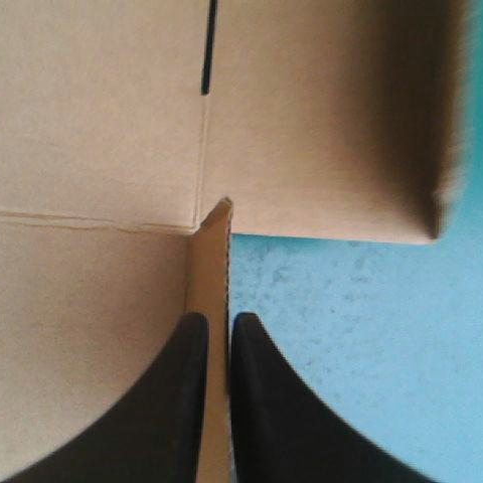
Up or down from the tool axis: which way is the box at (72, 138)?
Up.
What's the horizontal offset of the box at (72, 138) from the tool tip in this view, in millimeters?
Left: 63 mm.
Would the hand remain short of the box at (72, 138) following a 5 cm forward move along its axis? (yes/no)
Yes.
